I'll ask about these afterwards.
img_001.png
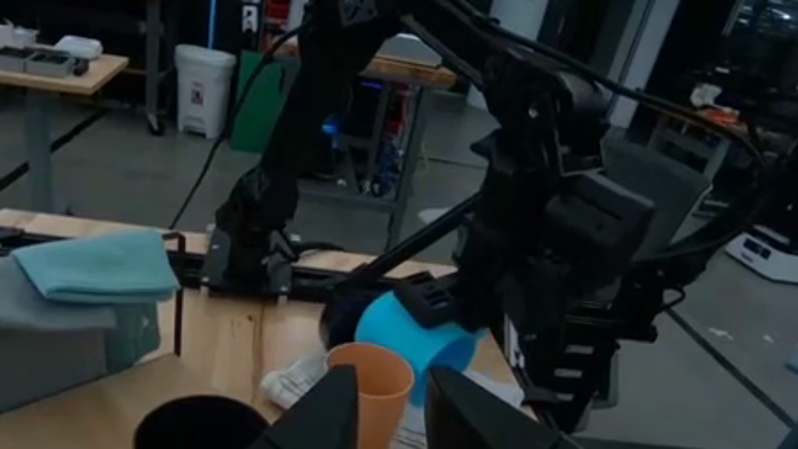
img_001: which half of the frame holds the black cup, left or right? Left.
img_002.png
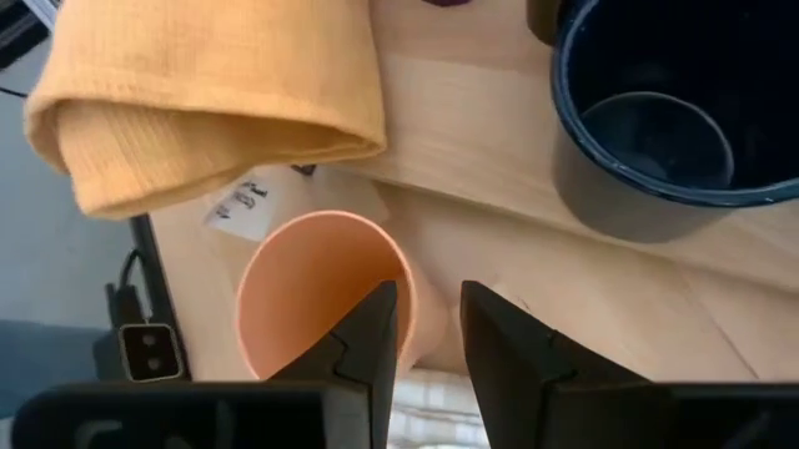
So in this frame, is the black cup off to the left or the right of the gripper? Right.
